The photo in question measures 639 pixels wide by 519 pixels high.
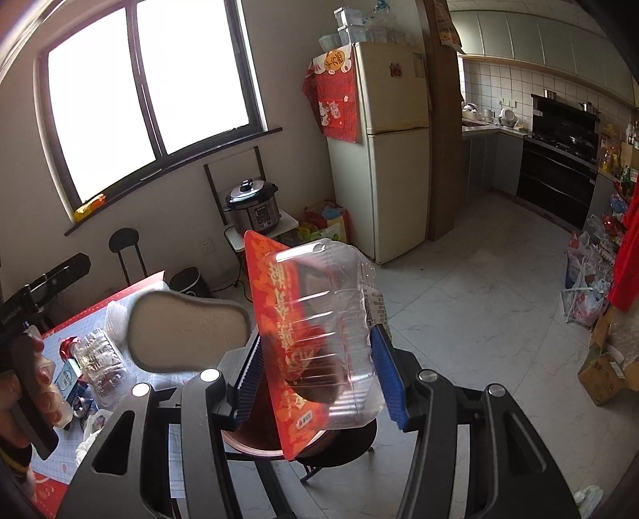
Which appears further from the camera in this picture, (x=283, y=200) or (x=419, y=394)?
(x=283, y=200)

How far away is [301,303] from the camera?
11.5 cm

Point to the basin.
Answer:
(272,443)

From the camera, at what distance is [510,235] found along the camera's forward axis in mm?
1645

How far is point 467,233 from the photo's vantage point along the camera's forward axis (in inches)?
69.01

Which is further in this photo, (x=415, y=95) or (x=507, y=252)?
(x=507, y=252)

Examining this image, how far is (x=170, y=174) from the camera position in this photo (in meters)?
1.192

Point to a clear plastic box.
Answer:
(100, 359)

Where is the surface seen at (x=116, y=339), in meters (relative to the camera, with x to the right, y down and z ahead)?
(-0.494, 0.180, 0.430)

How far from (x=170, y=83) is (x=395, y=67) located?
131.8 cm

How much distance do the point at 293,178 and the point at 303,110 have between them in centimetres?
49.2

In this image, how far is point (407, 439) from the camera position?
76.6 centimetres

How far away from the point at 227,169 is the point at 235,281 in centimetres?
78.9

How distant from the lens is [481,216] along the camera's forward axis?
1913mm

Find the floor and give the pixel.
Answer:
(532, 299)

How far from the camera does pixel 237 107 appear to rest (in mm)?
1343

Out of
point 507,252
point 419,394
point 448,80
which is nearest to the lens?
point 419,394

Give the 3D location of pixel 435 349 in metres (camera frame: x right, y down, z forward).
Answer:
(0.582, 0.415, 1.079)

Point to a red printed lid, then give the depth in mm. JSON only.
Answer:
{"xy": [271, 333], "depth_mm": 110}

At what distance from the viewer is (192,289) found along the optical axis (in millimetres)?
1357

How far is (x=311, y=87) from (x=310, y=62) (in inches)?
6.98
